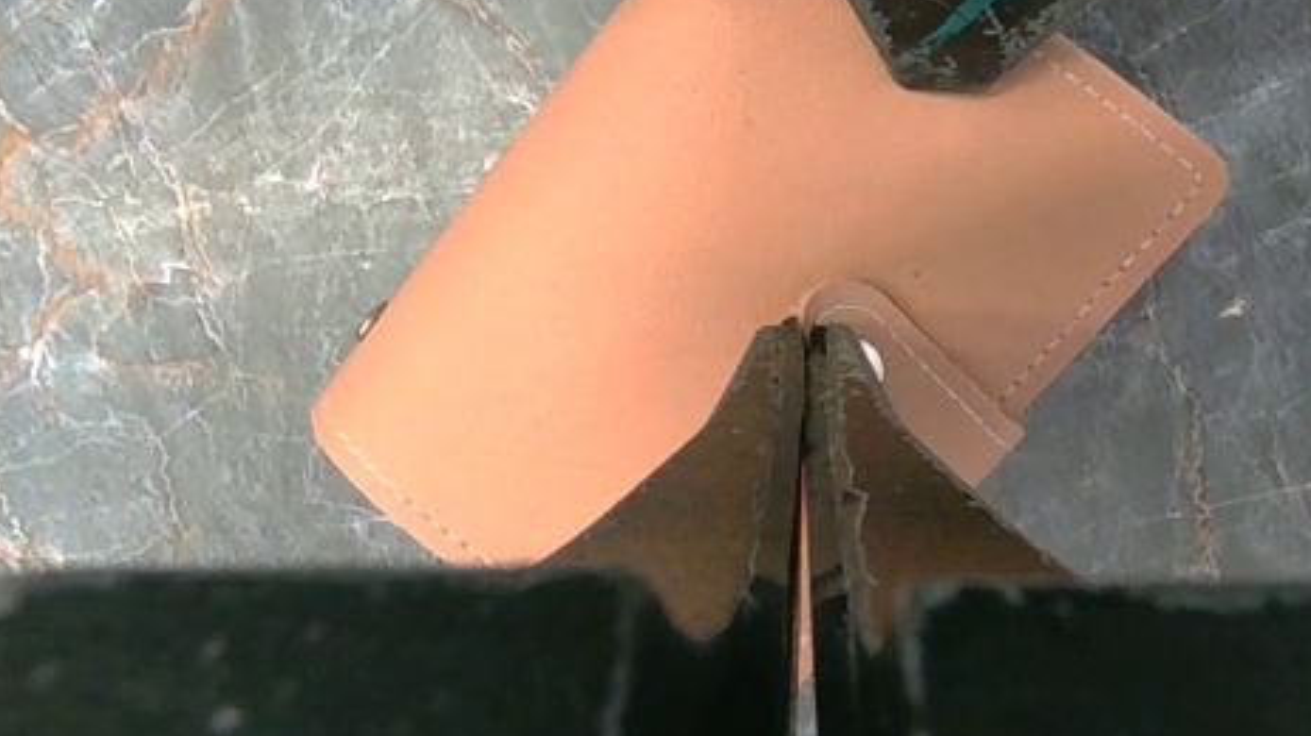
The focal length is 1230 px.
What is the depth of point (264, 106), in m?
0.174
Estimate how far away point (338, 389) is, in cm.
16.5
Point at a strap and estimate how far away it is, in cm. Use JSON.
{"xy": [935, 392], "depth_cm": 15.7}
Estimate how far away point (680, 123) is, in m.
0.157
